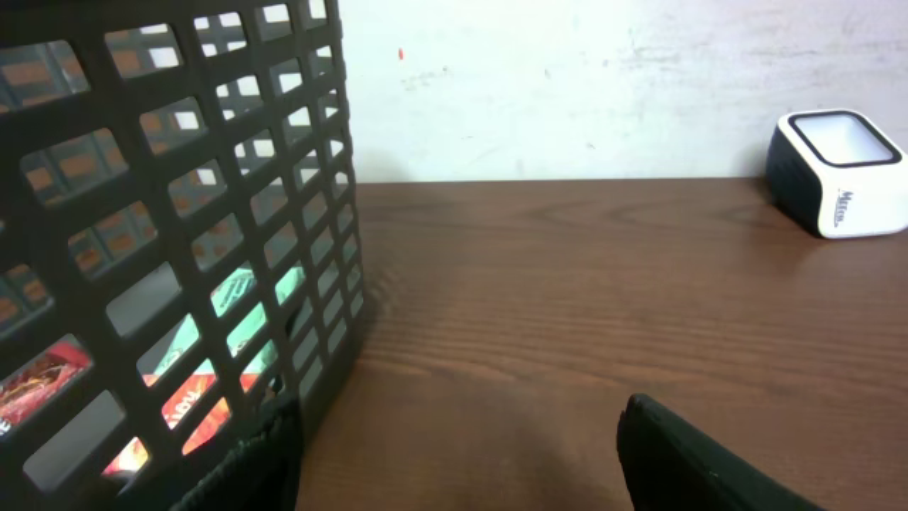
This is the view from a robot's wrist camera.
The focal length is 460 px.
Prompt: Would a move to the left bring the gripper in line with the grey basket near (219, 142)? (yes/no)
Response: Yes.

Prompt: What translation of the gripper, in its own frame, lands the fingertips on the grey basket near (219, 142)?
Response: Left by 89 mm, up by 34 mm and forward by 103 mm.

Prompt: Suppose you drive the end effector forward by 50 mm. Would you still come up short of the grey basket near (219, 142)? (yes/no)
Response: Yes.

